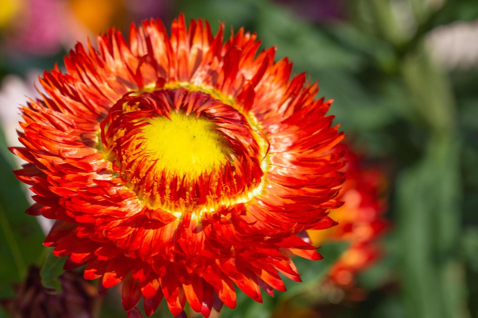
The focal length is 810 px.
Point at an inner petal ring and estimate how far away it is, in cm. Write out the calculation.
Position in the image: (184, 151)
Edge pixels: (100, 125), (263, 175)
Size in the image = √((263 − 100)² + (175 − 125)²) = 170 px
Physical size ≈ 2.8 cm
Distance = focal length × physical size ÷ size in the image = 810 × 2.8 ÷ 170 = 13.3 cm
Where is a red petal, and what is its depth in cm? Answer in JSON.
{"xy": [130, 292], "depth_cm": 12.0}
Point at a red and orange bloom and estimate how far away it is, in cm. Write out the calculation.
Position in the image: (355, 221)
Edge pixels: (351, 295), (358, 156)
Size in the image = √((358 − 351)² + (295 − 156)²) = 139 px
Physical size ≈ 3.6 cm
Distance = focal length × physical size ÷ size in the image = 810 × 3.6 ÷ 139 = 21.0 cm
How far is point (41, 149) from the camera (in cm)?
12.5
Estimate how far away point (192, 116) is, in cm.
13.9
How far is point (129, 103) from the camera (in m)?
0.133
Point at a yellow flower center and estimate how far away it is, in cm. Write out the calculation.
Position in the image: (185, 144)
Edge pixels: (143, 133), (227, 156)
Size in the image = √((227 − 143)² + (156 − 133)²) = 87 px
Physical size ≈ 1.5 cm
Distance = focal length × physical size ÷ size in the image = 810 × 1.5 ÷ 87 = 14.0 cm
